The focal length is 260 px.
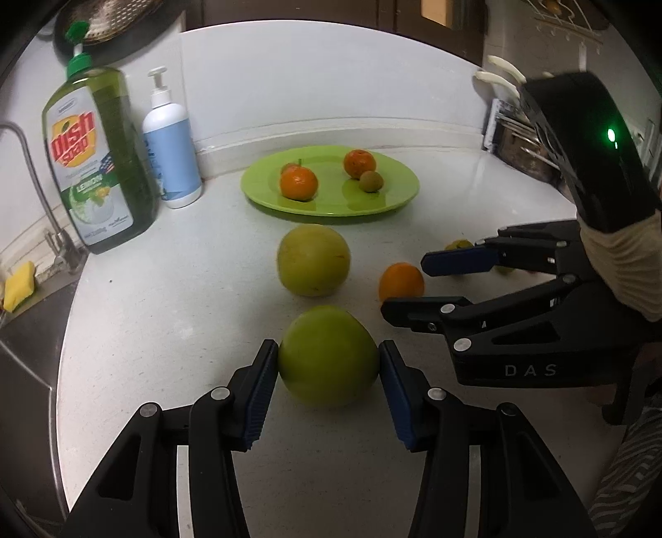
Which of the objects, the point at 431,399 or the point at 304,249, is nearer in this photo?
the point at 431,399

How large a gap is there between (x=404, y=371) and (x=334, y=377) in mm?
28

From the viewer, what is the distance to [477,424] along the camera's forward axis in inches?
2.42

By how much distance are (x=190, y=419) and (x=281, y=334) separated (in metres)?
0.099

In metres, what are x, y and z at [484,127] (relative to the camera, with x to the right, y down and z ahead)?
(0.456, -0.448, 0.534)

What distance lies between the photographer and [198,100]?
0.858 ft

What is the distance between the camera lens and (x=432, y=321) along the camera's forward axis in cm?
11.6

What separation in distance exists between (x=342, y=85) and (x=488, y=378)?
17.89 inches

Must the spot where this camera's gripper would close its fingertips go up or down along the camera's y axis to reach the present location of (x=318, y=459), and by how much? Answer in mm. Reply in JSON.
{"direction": "down", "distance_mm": 55}

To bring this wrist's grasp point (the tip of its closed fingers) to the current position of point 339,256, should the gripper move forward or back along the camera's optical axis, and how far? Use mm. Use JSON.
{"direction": "forward", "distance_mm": 28}

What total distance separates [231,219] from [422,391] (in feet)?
0.810

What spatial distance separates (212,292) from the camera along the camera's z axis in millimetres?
182

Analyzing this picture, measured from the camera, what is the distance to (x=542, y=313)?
0.078m

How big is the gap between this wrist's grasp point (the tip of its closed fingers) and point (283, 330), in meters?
0.042

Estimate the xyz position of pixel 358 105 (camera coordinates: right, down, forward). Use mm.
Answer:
(55, -318, 378)

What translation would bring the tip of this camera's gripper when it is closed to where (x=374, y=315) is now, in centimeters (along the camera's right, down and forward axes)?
(3.2, -1.1, 3.9)

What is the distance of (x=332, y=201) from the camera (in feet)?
0.887

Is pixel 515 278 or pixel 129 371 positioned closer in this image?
pixel 129 371

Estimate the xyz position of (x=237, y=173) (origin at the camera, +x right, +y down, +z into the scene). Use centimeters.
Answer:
(-14.0, -16.7, 35.0)

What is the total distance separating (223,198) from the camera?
291mm

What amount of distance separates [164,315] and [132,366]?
0.159 ft

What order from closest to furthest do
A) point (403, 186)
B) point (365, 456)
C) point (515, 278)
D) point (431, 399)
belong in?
1. point (431, 399)
2. point (365, 456)
3. point (515, 278)
4. point (403, 186)

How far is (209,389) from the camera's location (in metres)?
0.129

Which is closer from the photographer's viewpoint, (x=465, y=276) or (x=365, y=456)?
(x=365, y=456)

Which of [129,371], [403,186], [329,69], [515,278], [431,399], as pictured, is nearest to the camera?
[431,399]

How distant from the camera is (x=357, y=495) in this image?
91 millimetres
